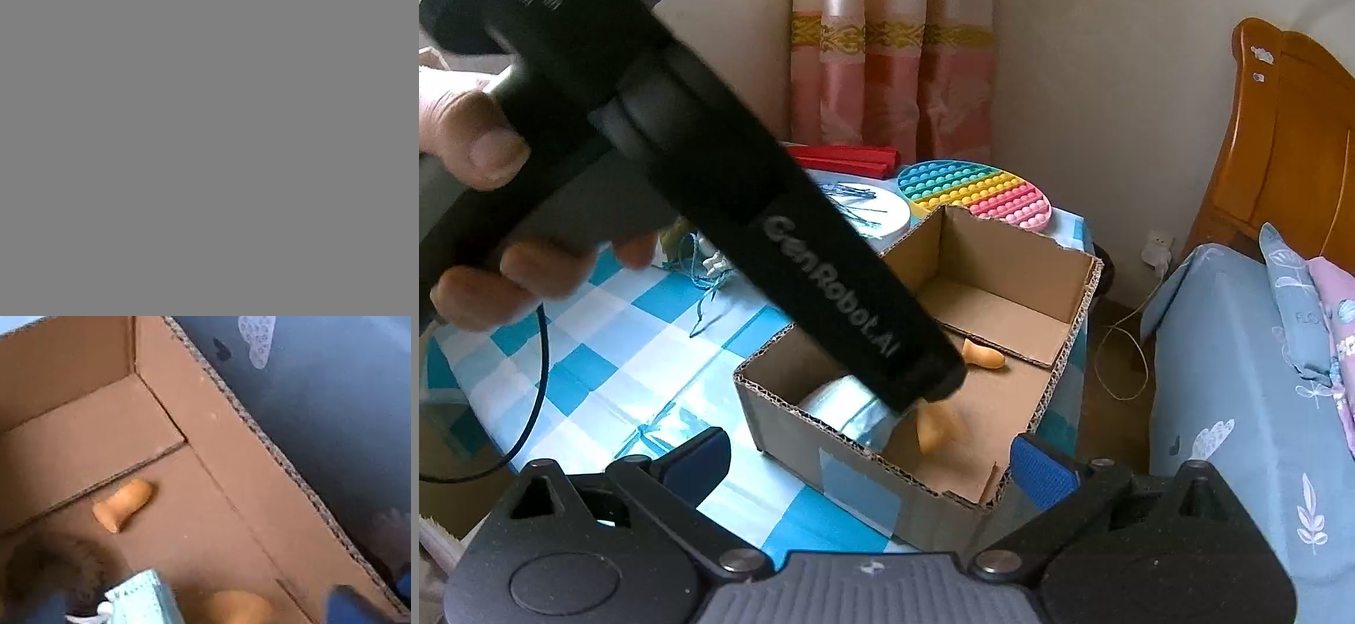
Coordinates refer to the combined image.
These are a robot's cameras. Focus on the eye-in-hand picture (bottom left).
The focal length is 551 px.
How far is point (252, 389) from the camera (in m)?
0.840
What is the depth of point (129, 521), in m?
0.285
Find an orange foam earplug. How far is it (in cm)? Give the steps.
Location: (122, 504)
Edges: (100, 524), (144, 480)
Size in pixels = √((144 - 100)² + (524 - 480)²) = 62 px
Real size ≈ 3.3 cm
Depth = focal length × real size / size in pixels = 551 × 3.3 / 62 = 29.3 cm
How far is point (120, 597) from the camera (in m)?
0.220
